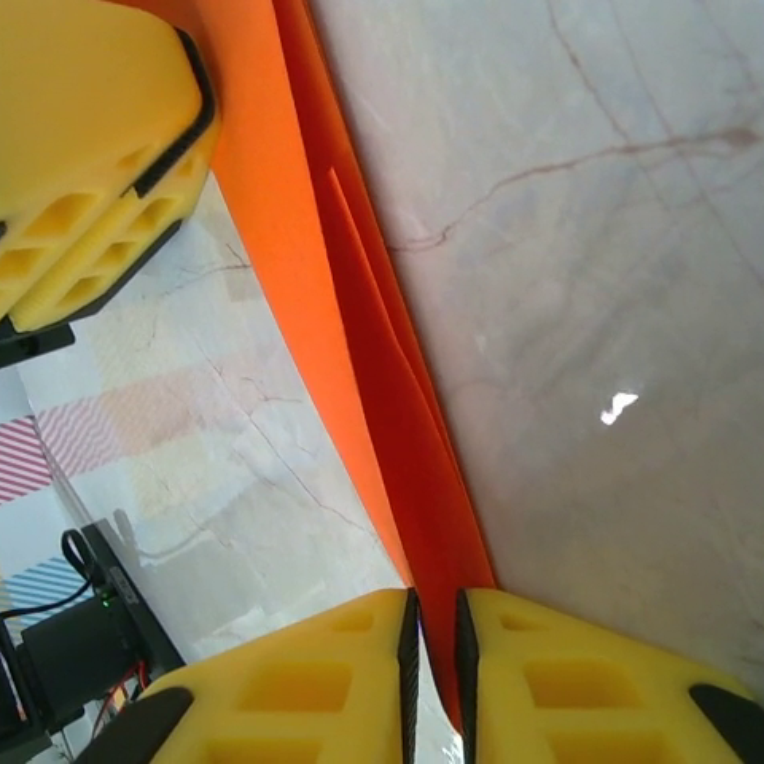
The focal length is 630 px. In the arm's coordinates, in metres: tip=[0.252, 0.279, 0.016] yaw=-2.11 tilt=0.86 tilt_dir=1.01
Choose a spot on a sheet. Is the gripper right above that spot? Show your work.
Sheet: pixel (378, 400)
Going straight down, the gripper lands at: (436, 620)
Gap right in the picture: about -0.012 m
Gap up in the picture: about 0.032 m
Picture right, in the arm's axes = (cos(yaw), sin(yaw)) = (cos(-2.11), sin(-2.11)) = (-0.513, -0.858)
Picture up, in the arm's axes = (-sin(yaw), cos(yaw)) = (0.858, -0.513)
Move = gap right * picture right + gap up * picture up = -0.012 * (-0.513, -0.858) + 0.032 * (0.858, -0.513) = (0.034, -0.006) m
New position = tip + move = (0.252, 0.279) + (0.034, -0.006) = (0.286, 0.273) m
Distance to move = sqrt(0.034^2 + (-0.006)^2) = 0.035 m
Lined up (within 0.02 m)? 0.035 >= 0.02, so no
